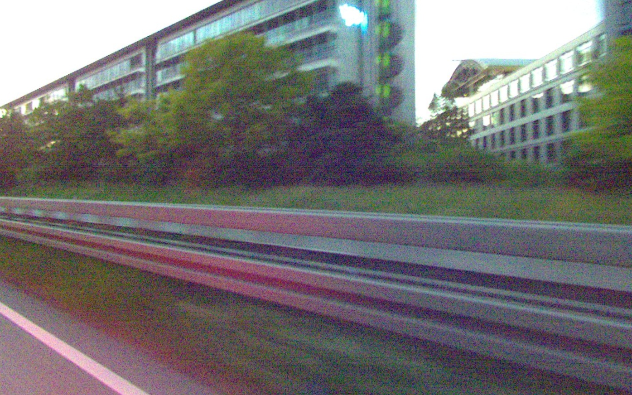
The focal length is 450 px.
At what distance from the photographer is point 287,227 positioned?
1816 centimetres

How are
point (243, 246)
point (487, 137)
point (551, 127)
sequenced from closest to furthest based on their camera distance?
point (243, 246) < point (551, 127) < point (487, 137)

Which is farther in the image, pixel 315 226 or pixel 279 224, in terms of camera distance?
pixel 279 224

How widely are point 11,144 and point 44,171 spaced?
1102 cm

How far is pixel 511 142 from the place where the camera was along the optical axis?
219 ft

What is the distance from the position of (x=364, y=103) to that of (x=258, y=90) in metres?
7.85

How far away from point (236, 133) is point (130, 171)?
22.4 m

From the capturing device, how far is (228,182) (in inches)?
1429

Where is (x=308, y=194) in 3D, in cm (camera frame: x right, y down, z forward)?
(-33, -15, 2216)

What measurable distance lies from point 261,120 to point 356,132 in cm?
733

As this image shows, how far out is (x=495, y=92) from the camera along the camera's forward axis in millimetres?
71193

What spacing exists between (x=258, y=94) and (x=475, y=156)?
15.5 meters

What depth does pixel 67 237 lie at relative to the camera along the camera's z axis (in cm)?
690

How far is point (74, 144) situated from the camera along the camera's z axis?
161 feet

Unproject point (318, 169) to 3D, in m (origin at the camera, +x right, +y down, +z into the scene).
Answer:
(0.21, -1.86, 30.45)

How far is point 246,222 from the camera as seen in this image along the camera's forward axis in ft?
69.9

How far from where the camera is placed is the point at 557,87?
53507mm

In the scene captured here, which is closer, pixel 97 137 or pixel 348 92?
pixel 348 92

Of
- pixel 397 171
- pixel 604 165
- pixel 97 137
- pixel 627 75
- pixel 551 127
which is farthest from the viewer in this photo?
pixel 551 127

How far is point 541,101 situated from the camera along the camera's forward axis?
5722cm

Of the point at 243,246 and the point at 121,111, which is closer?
the point at 243,246

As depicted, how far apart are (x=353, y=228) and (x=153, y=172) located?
34.2 meters

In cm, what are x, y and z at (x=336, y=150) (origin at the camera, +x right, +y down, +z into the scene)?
(136, -299, 2910)
